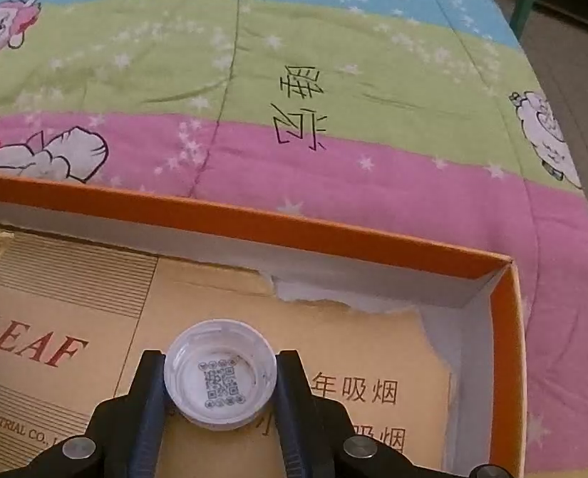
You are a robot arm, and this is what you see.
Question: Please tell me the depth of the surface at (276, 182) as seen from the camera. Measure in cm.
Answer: Roughly 17.1 cm from the viewpoint.

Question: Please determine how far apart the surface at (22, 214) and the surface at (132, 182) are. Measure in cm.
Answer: That's roughly 4.6 cm.

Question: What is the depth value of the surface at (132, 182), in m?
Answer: Somewhere near 0.164 m.

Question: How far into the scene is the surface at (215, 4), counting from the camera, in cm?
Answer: Around 25.0 cm.

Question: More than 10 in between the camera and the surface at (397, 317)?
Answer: no

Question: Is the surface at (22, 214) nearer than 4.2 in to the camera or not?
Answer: no

